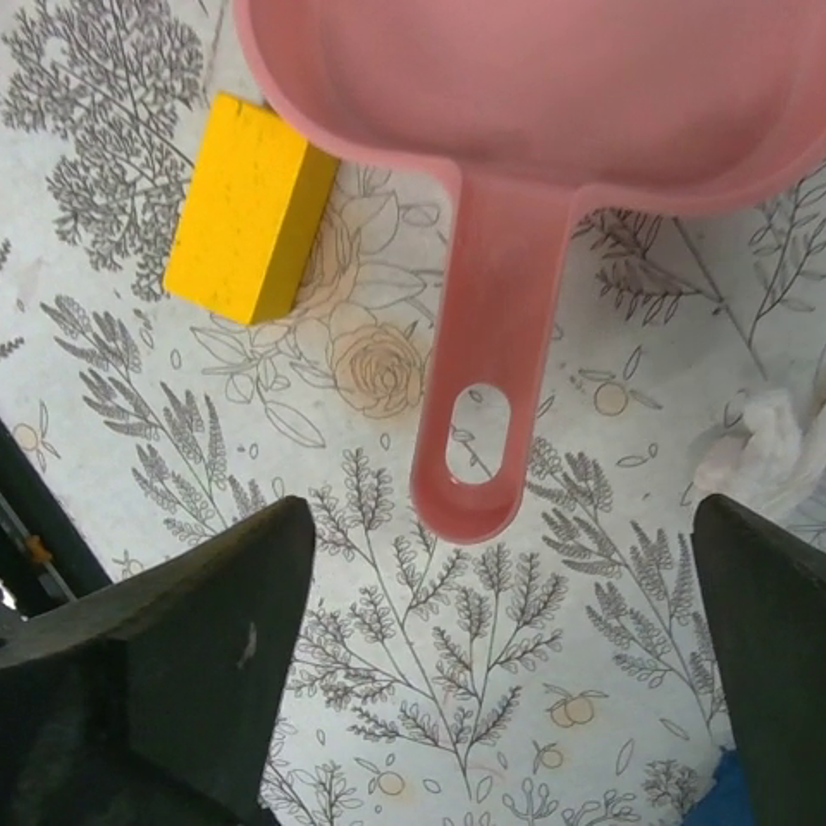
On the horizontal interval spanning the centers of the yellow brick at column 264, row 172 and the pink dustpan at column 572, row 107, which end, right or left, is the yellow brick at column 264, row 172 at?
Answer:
left
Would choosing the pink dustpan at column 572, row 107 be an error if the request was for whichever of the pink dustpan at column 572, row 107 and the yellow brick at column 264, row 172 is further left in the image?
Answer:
yes
